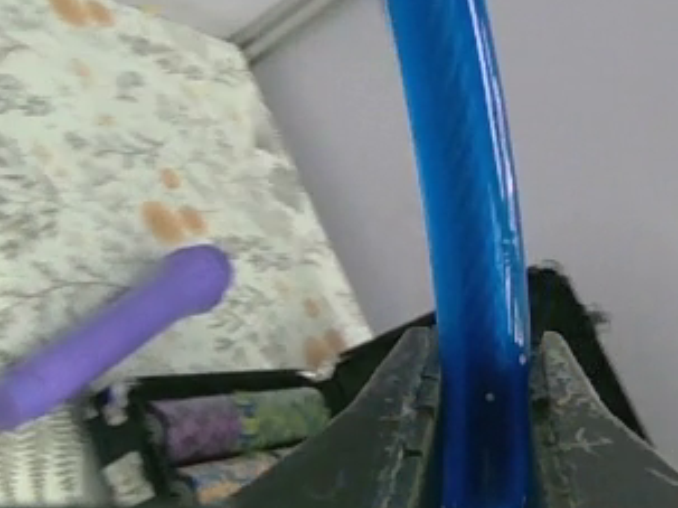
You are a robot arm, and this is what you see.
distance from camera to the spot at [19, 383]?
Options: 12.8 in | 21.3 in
21.3 in
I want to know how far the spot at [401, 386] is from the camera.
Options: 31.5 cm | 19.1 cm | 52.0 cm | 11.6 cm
11.6 cm
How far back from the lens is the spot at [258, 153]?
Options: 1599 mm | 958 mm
958 mm
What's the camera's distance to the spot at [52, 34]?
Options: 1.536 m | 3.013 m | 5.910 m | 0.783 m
0.783 m
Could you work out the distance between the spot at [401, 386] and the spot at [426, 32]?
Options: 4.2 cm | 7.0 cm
4.2 cm
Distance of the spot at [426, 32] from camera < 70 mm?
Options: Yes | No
No
